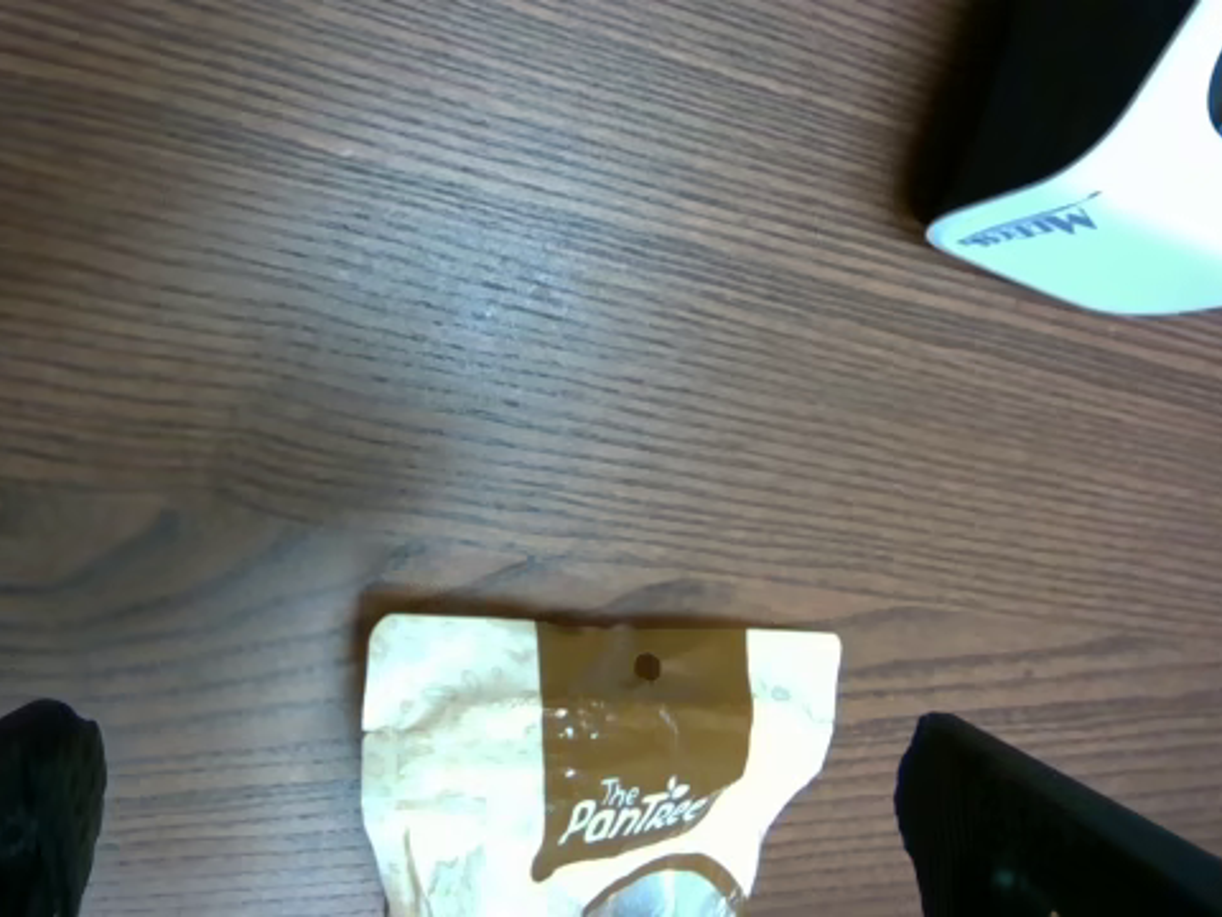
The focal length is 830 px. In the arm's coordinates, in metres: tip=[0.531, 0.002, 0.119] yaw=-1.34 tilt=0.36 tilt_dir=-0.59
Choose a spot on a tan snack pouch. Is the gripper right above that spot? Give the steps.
Tan snack pouch: at (591, 755)
Going straight down, the gripper lands at: (356, 492)
Offset right in the picture ~ 0.053 m
Offset up in the picture ~ -0.063 m
Picture right, in the arm's axes = (cos(yaw), sin(yaw)) = (cos(-1.34), sin(-1.34)) = (0.229, -0.973)
Picture up, in the arm's axes = (-sin(yaw), cos(yaw)) = (0.973, 0.229)
Move = offset right * picture right + offset up * picture up = 0.053 * (0.229, -0.973) + (-0.063) * (0.973, 0.229) = (-0.049, -0.066) m
Target = tip + move = (0.531, 0.002) + (-0.049, -0.066) = (0.482, -0.064) m
Length of the move = sqrt((-0.049)**2 + (-0.066)**2) = 0.082 m
Lined up (within 0.02 m)? 0.082 >= 0.02, so no
